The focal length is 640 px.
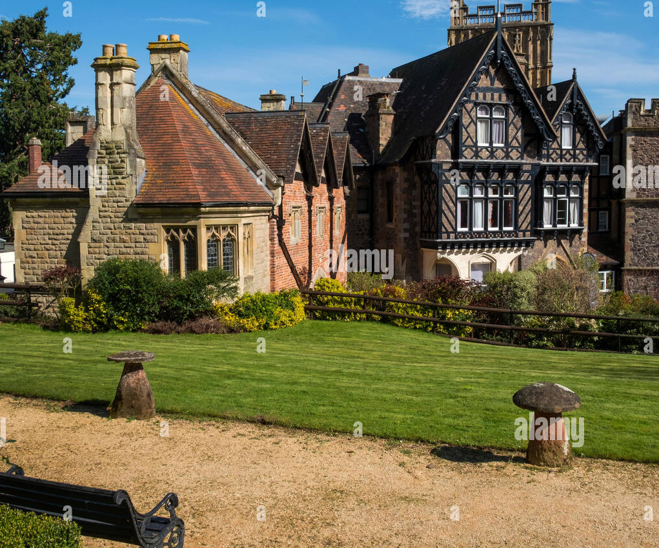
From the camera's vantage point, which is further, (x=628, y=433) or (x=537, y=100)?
(x=537, y=100)

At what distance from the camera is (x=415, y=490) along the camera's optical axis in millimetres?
8119

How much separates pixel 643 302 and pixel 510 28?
35.2 meters

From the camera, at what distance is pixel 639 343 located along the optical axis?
21.1m

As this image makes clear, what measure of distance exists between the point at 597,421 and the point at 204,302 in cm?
1133

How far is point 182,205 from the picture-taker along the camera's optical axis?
60.0ft

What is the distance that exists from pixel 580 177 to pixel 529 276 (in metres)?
13.3

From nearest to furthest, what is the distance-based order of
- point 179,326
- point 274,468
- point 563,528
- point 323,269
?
point 563,528, point 274,468, point 179,326, point 323,269

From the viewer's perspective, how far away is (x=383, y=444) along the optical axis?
31.9 feet

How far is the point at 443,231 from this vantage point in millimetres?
30073

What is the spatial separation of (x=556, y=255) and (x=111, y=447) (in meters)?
28.7

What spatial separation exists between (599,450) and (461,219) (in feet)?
72.7

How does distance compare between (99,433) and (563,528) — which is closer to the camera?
(563,528)

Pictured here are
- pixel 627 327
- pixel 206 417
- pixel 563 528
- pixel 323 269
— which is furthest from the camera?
pixel 323 269

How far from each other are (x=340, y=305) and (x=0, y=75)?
4036cm

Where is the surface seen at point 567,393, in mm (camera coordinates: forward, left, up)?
(8892, -3341, -1675)

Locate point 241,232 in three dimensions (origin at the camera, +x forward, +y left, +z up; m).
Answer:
(19.42, 2.61, 1.24)

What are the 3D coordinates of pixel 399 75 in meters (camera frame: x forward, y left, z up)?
(38.91, -4.24, 11.91)

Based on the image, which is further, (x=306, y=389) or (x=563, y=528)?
(x=306, y=389)

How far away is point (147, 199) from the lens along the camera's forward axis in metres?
18.7

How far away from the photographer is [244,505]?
7723mm

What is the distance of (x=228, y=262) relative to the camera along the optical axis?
768 inches

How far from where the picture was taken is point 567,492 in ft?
26.6
